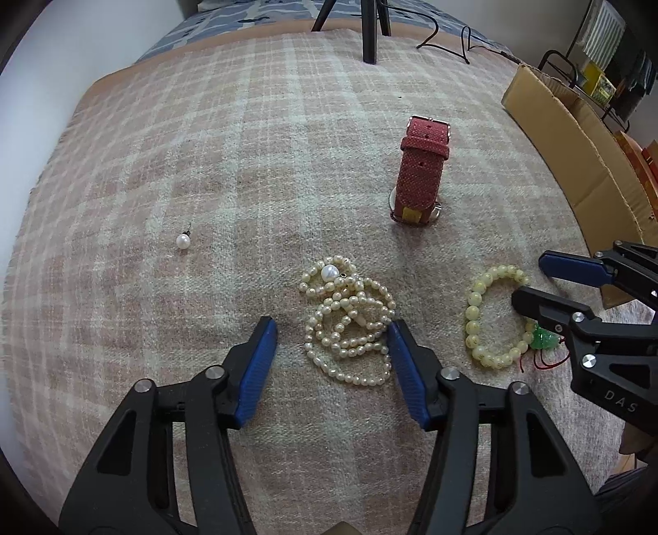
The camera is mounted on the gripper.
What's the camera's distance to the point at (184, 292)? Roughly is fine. It's 12 cm away.
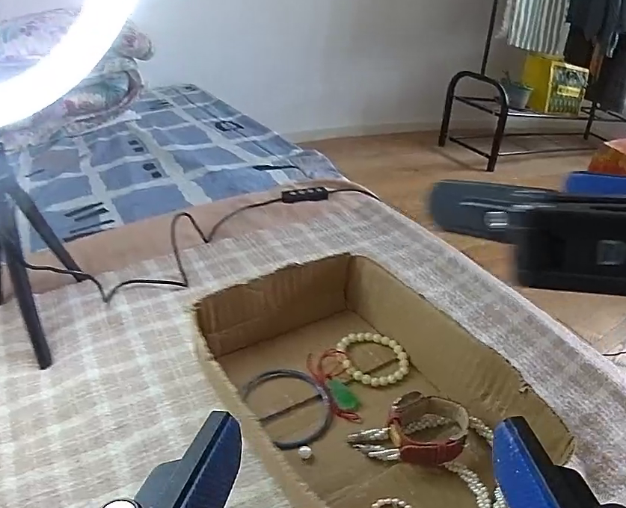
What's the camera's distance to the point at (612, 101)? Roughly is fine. It's 204 cm away.
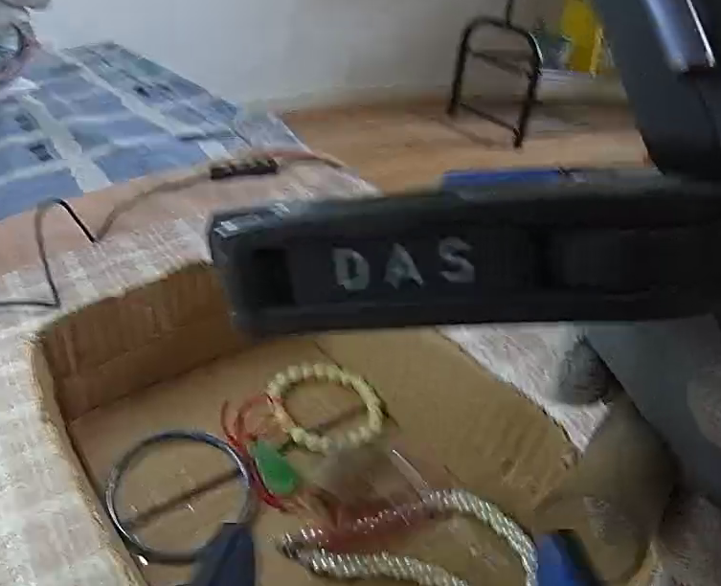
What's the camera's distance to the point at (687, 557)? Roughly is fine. It's 11 cm away.
